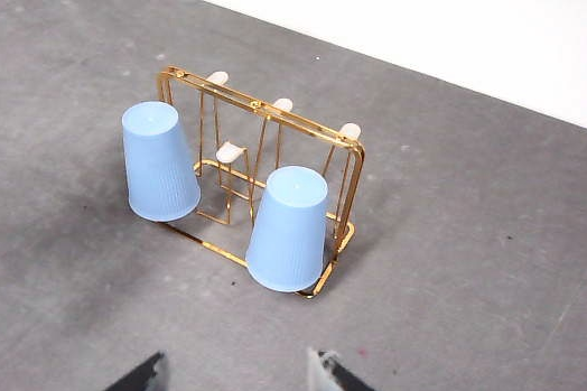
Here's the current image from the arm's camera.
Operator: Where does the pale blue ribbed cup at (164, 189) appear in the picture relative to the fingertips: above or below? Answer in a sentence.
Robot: The pale blue ribbed cup at (164, 189) appears above the fingertips in the picture.
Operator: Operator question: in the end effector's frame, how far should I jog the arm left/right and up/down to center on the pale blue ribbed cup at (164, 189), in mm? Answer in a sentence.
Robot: The sideways and vertical offset from the gripper's axis to the pale blue ribbed cup at (164, 189) is 87 mm to the left and 43 mm down.
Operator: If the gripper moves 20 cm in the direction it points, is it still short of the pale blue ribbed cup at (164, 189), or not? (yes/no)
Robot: Yes.
